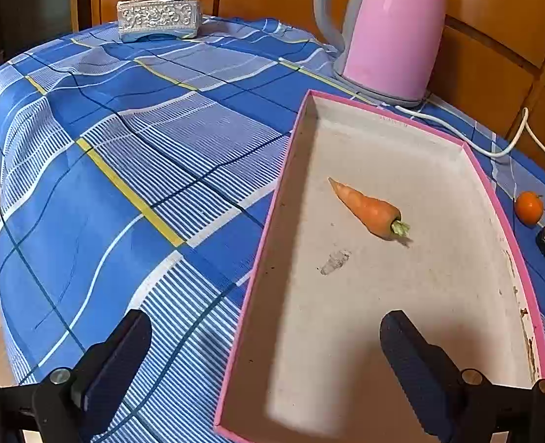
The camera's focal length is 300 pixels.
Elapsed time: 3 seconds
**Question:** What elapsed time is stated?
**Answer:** The stated elapsed time is 3 seconds.

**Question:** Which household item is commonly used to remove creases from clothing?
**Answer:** A clothes iron

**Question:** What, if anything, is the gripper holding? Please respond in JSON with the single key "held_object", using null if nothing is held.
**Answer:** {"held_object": null}

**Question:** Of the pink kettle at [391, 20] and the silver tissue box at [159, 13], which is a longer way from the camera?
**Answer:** silver tissue box

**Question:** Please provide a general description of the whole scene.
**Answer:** A shallow, pale box with pink edges rests on a blue cloth patterned with white and yellow lines, and a small carrot lies inside it. Behind it are a pink vessel with a grey handle, a white cable and an ornate silver-coloured box, while a small round orange object sits at the right. Two dark gripper fingers are visible at the bottom of the view.

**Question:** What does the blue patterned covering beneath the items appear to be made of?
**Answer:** It appears to be made of woven fabric.

